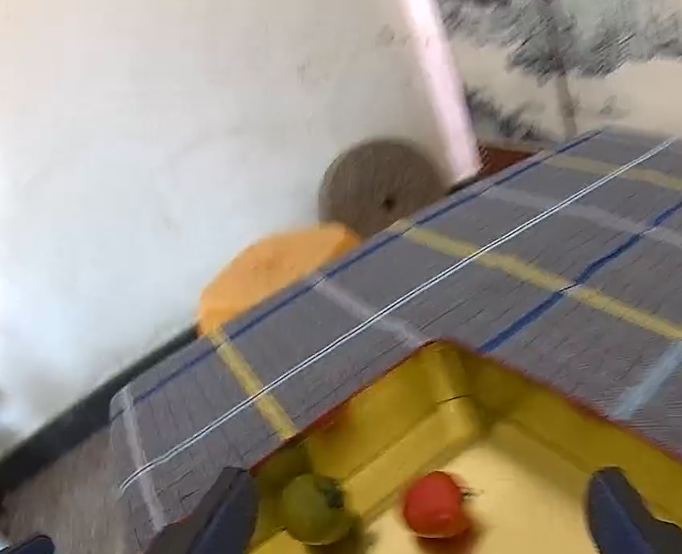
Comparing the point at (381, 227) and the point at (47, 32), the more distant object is the point at (381, 227).
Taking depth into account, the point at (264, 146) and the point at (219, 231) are 1.0 ft apart.
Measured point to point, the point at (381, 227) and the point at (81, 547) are 4.6 ft apart.
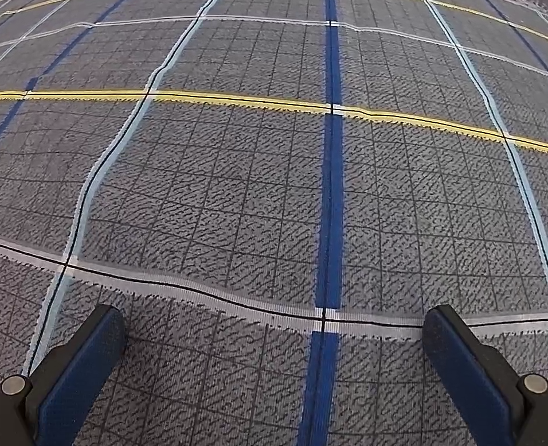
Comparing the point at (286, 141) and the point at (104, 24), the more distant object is the point at (104, 24).
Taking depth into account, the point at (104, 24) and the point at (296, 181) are 0.8 ft apart.
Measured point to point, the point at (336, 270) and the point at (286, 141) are 0.2 ft apart.
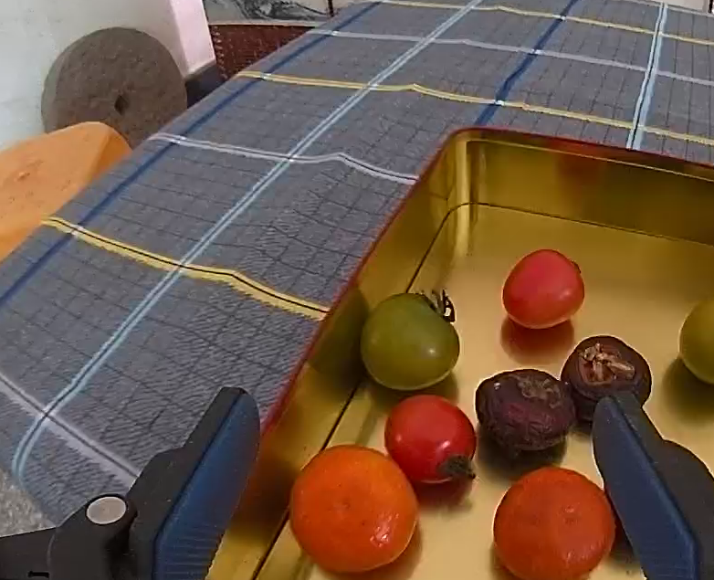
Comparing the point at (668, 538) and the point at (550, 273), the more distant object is the point at (550, 273).
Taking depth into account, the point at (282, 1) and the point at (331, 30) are 3.5 ft apart.
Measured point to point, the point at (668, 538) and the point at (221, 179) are 1.1 ft apart.
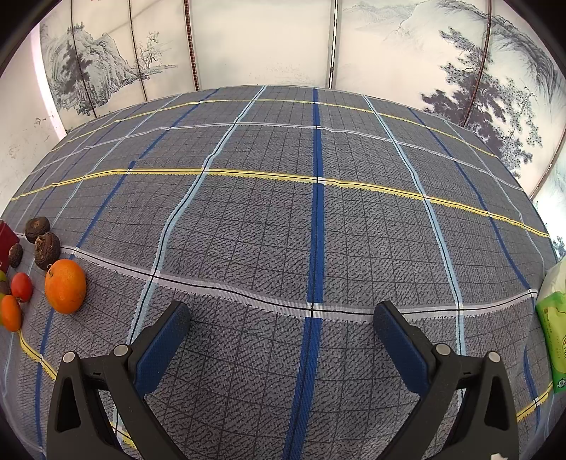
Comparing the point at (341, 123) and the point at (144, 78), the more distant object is the point at (144, 78).
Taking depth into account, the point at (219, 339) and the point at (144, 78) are 4.1 ft apart.
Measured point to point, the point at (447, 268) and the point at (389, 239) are 0.2 ft apart.
